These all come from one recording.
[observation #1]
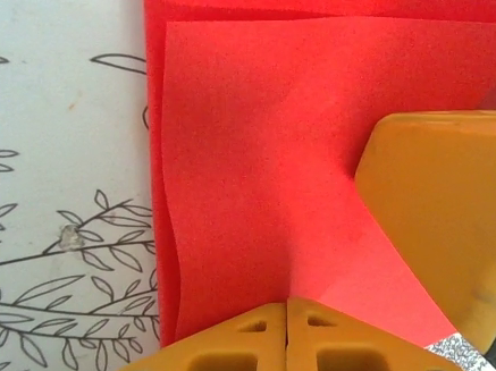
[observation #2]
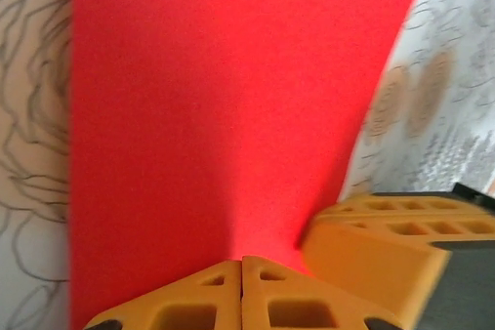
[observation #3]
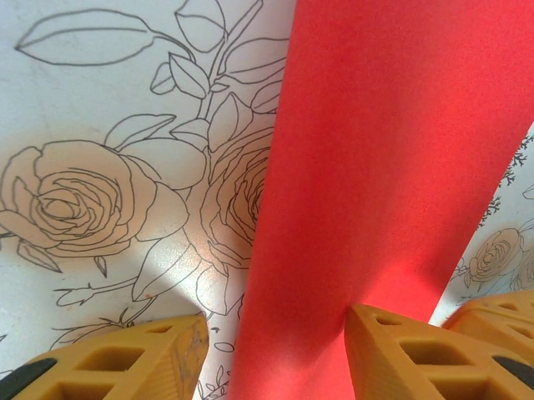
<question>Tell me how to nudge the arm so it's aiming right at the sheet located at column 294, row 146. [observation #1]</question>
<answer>0.1 cm to the right / 3.7 cm up</answer>
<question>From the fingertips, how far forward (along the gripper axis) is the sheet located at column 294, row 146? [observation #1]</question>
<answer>0.7 cm</answer>
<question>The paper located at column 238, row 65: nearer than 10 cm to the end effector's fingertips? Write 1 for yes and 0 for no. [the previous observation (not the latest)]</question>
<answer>1</answer>
